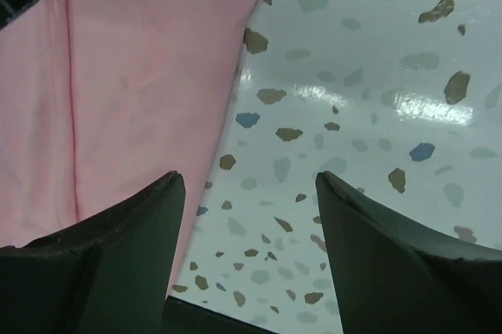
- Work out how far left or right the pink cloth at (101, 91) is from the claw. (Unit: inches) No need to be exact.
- left by 5 in
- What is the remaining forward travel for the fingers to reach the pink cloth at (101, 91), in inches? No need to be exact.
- 5 in
